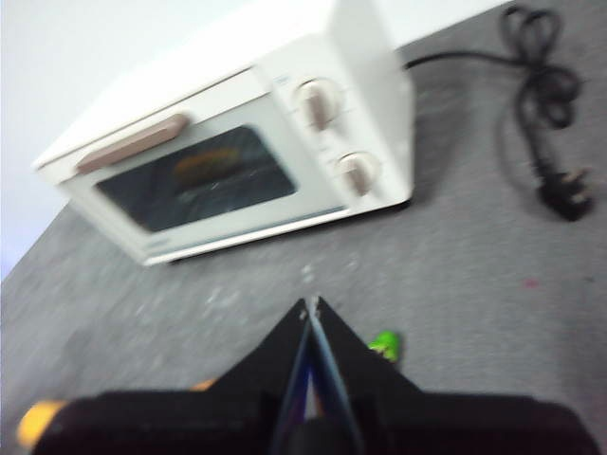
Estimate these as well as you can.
[INFO] the oven at x=237, y=161 lateral position vs fingertips: 6.9 cm left
[INFO] the oven at x=237, y=161 depth along approach from the fingertips: 28.6 cm
